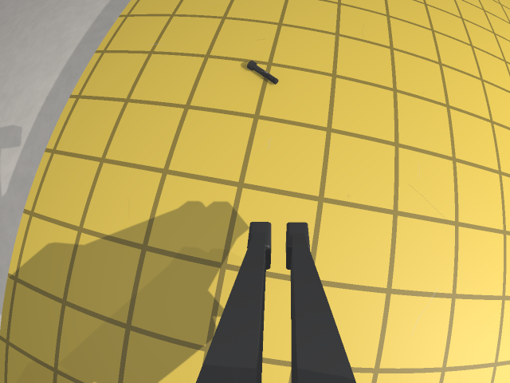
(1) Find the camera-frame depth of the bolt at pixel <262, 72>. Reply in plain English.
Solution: 22.9 centimetres, roughly.
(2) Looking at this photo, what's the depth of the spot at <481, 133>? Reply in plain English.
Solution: The camera is 21.8 centimetres from the spot at <481, 133>.
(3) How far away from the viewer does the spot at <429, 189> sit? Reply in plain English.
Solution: Close to 20.2 centimetres.
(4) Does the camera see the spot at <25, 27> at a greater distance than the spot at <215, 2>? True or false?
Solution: True.
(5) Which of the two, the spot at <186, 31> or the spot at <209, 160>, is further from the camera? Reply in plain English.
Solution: Looks like the spot at <186, 31>.
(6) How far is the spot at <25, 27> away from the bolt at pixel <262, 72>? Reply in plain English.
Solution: Roughly 180.4 centimetres in a straight line.
